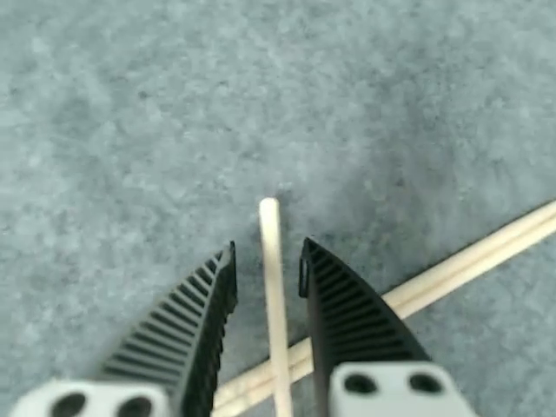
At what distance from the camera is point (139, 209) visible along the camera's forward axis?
0.133 metres

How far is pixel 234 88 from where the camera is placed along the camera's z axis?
0.441 ft

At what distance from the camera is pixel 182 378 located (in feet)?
0.256

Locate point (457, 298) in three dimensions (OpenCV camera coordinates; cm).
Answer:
(6.9, 3.4, 15.1)

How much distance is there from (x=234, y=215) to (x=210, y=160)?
2.1 centimetres

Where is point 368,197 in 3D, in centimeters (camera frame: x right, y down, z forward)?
(3.4, -0.4, 14.4)

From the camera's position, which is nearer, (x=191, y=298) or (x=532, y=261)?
(x=191, y=298)

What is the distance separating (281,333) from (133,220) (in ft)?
0.210

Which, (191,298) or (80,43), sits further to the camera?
(80,43)

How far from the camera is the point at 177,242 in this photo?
13.5cm

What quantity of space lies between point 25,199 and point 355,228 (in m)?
0.112

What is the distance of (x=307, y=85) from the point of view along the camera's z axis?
0.451 ft

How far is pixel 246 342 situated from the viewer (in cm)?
14.0

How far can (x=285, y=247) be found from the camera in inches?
5.54

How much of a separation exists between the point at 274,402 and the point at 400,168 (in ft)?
0.316

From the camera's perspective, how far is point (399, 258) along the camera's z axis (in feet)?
0.481

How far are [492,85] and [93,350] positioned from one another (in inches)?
6.73

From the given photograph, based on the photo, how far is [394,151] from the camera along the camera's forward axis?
14.4cm

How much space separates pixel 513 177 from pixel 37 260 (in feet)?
0.567

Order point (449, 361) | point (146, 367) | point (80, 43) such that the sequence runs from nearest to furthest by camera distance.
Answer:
point (146, 367) < point (80, 43) < point (449, 361)

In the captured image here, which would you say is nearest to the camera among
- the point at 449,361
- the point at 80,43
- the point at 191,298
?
the point at 191,298

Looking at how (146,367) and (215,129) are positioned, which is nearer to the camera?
(146,367)

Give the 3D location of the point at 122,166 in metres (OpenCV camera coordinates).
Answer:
(-0.051, -0.014, 0.131)
